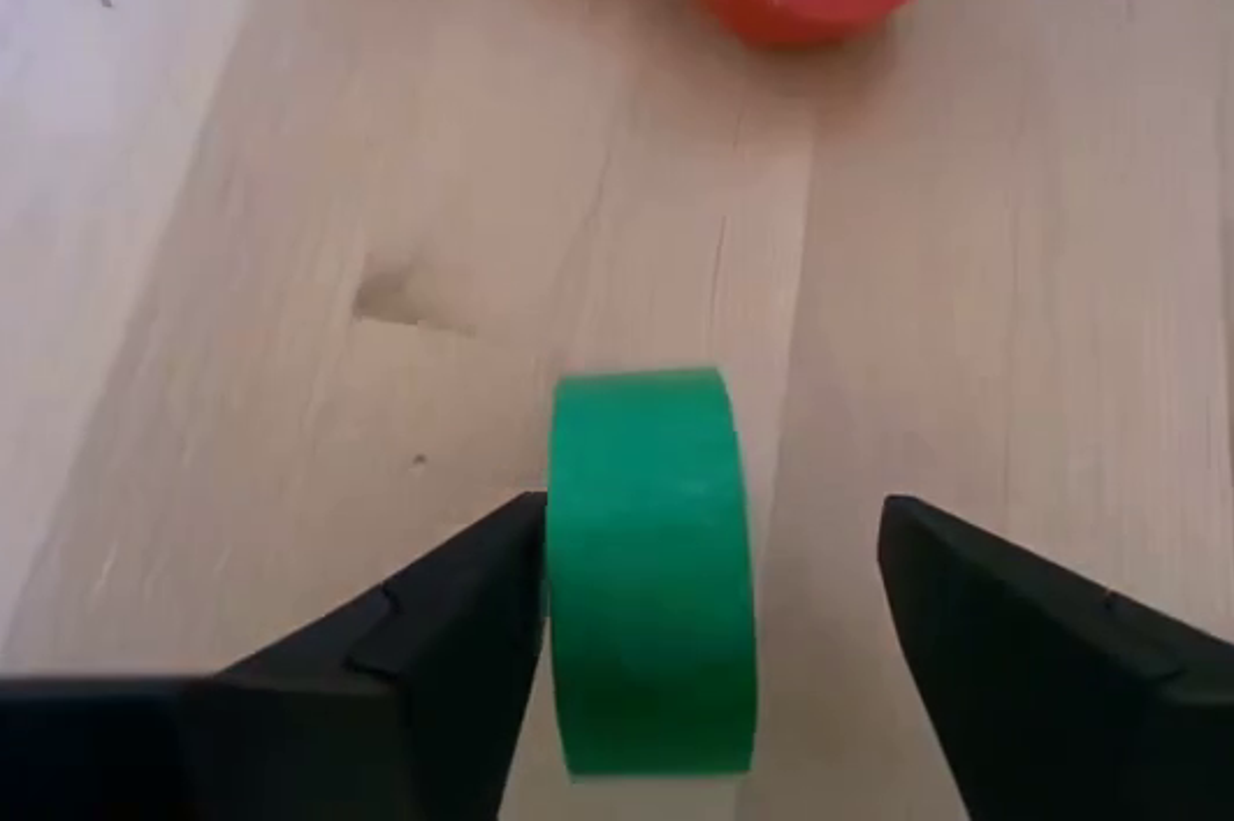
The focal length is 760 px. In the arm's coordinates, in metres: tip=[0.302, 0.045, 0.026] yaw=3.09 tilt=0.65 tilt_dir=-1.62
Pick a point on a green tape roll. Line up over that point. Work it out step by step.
Green tape roll: at (641, 564)
Going straight down, the gripper lands at: (729, 533)
Error right in the picture ≈ -0.012 m
Error up in the picture ≈ -0.006 m
Picture right, in the arm's axes = (cos(yaw), sin(yaw)) = (cos(3.09), sin(3.09)) = (-0.999, 0.052)
Picture up, in the arm's axes = (-sin(yaw), cos(yaw)) = (-0.052, -0.999)
Move = error right * picture right + error up * picture up = -0.012 * (-0.999, 0.052) + (-0.006) * (-0.052, -0.999) = (0.012, 0.005) m
Goal = tip + move = (0.302, 0.045) + (0.012, 0.005) = (0.314, 0.050) m
Distance to move = sqrt(0.012^2 + 0.005^2) = 0.013 m
Lined up to begin with (within 0.02 m)? 0.013 < 0.02, so yes
